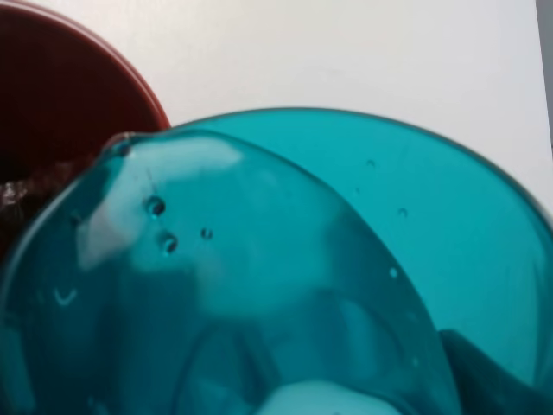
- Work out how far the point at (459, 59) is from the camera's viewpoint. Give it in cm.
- about 37.4 cm
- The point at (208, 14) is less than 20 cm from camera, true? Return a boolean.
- false
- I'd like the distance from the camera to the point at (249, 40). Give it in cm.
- about 27.7 cm
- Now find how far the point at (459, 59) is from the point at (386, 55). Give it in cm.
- about 7.2 cm
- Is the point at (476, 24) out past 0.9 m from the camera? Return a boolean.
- false
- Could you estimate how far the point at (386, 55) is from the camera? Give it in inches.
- about 13.2 in
